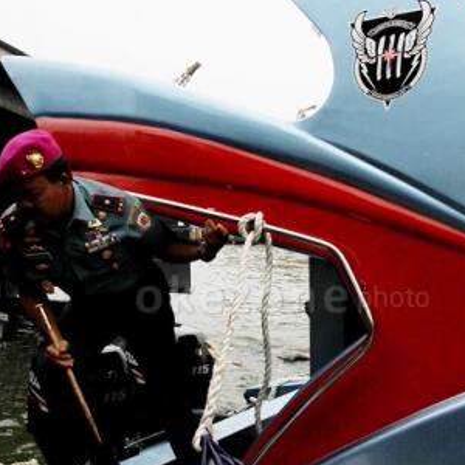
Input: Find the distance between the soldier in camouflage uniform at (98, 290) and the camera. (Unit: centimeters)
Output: 298.0 cm
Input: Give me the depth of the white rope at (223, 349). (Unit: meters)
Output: 2.331 m
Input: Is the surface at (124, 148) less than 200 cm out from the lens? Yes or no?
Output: no
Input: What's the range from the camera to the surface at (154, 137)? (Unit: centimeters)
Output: 262.1 cm
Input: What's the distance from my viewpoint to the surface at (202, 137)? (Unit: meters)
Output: 2.549 m
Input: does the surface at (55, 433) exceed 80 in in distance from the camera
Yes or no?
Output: yes
